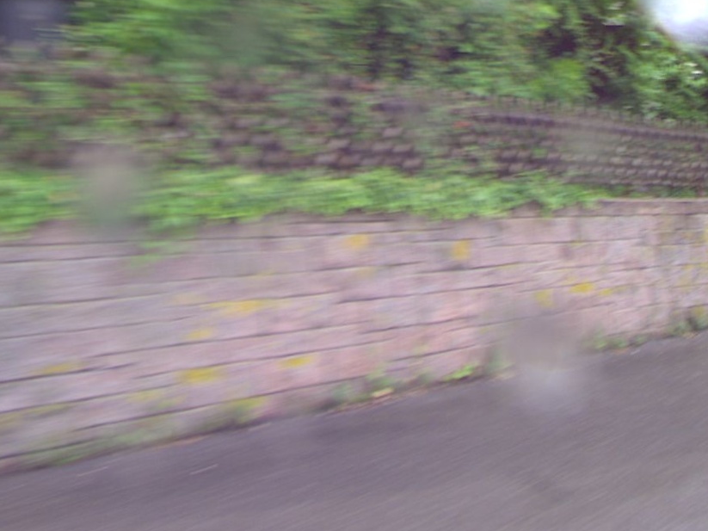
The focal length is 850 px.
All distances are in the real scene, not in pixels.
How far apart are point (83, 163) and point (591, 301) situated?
4.23 meters

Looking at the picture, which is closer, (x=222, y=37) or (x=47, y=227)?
(x=47, y=227)

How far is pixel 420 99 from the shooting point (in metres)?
6.16

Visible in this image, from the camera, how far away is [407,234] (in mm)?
5325

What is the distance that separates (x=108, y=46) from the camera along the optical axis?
404 cm

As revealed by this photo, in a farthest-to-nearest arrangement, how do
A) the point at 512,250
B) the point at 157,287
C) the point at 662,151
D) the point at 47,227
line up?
1. the point at 662,151
2. the point at 512,250
3. the point at 157,287
4. the point at 47,227

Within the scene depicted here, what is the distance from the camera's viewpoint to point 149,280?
4164 millimetres

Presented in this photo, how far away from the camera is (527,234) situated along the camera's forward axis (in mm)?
6194

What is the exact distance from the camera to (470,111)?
5.72 metres

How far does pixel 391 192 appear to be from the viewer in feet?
17.1

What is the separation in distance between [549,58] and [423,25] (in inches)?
83.6

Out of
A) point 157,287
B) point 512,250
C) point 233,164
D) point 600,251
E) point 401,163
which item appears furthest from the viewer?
point 600,251

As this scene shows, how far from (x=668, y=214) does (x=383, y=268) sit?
11.6 feet

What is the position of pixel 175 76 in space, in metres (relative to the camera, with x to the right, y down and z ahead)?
(-0.91, -0.92, 4.24)

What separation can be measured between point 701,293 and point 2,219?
644cm

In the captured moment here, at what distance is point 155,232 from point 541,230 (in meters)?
3.16

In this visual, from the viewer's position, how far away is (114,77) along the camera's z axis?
4030 millimetres

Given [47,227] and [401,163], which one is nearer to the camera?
[47,227]

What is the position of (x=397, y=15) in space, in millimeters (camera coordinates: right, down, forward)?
(325, -1814, 6315)

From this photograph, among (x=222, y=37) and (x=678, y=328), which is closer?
(x=222, y=37)

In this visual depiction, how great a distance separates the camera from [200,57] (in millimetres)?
4557

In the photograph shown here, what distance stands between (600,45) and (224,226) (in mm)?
4733

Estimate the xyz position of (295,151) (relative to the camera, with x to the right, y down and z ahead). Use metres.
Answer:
(-0.33, -0.63, 4.82)
